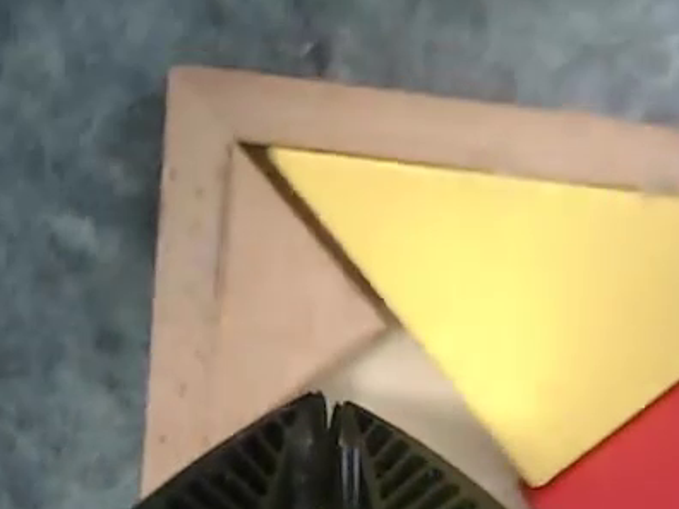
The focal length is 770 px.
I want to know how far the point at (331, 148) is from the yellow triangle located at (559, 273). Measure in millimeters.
about 42 mm

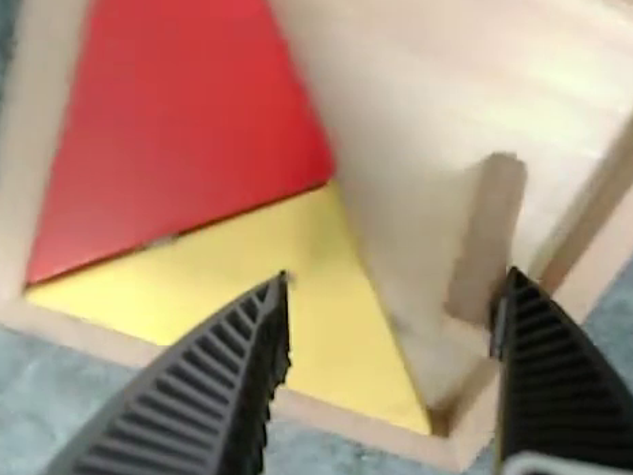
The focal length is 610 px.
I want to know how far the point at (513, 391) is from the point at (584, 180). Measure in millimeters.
about 55 mm

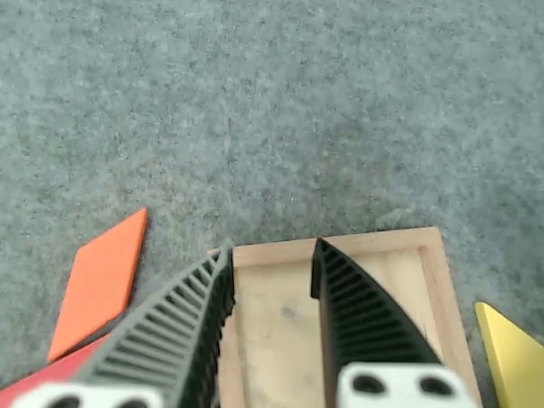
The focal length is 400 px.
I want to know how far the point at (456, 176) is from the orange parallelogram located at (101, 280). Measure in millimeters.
about 178 mm

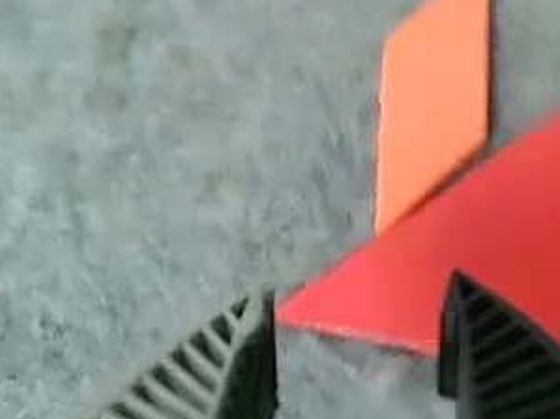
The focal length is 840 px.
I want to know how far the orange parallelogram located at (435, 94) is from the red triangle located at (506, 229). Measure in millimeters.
about 34 mm

